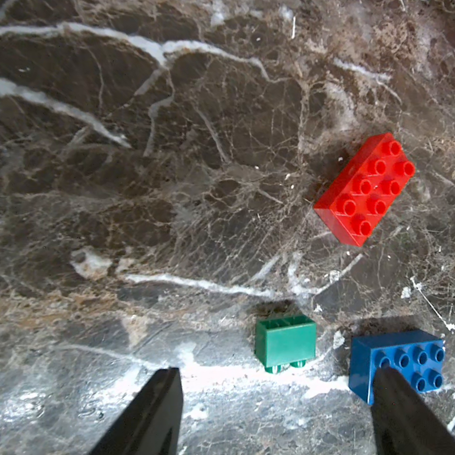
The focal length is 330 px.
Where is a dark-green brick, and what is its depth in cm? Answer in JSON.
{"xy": [285, 341], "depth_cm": 17.9}
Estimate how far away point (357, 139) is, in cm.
21.8
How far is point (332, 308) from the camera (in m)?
0.21
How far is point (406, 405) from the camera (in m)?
0.08
